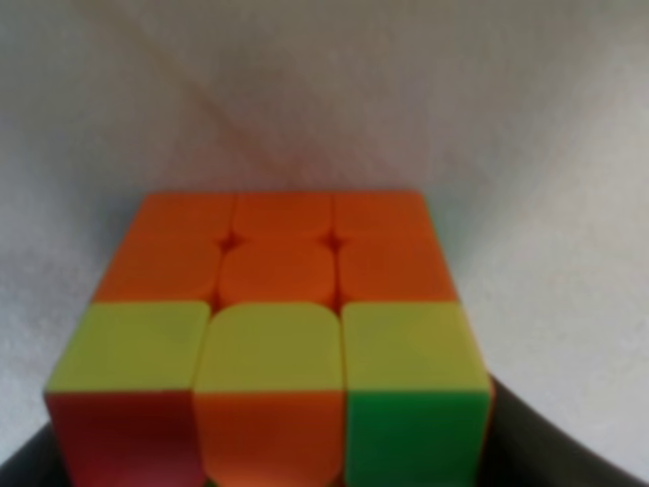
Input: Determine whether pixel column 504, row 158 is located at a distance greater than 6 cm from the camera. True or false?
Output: true
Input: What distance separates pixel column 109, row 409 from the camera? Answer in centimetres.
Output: 8.4 cm
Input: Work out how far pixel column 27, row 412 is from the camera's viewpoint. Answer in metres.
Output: 0.154 m
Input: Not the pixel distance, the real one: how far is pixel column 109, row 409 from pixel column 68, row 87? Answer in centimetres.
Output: 6.1 cm
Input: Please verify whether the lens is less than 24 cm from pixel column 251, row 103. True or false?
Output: true
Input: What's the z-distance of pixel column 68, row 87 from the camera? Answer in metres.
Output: 0.113 m
